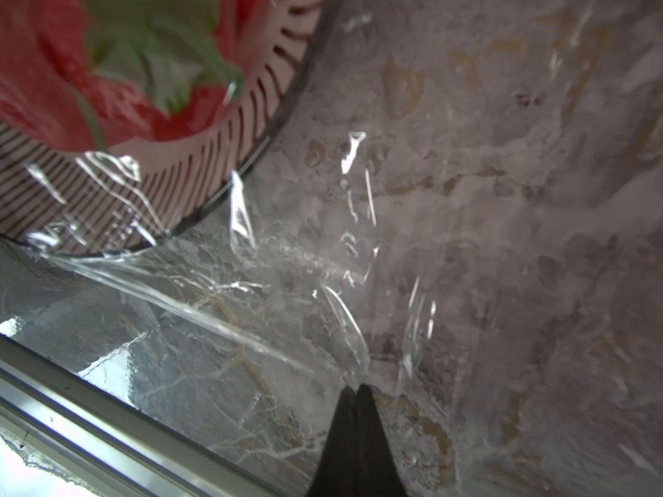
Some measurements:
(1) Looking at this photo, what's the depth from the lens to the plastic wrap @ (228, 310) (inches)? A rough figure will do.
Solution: 5 in
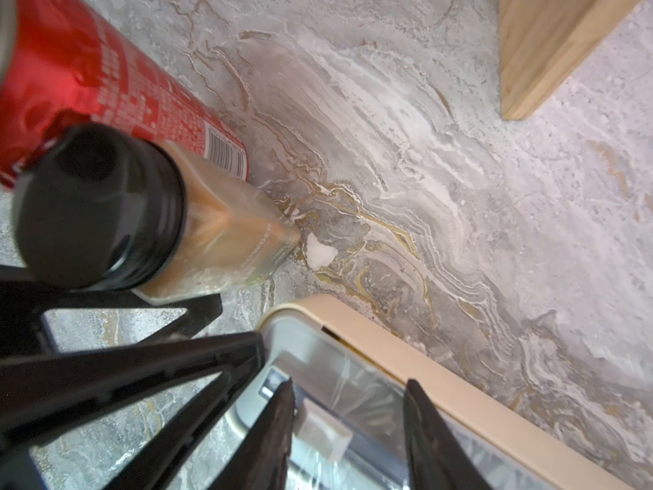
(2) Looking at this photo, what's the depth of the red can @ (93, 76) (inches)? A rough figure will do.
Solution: 3 in
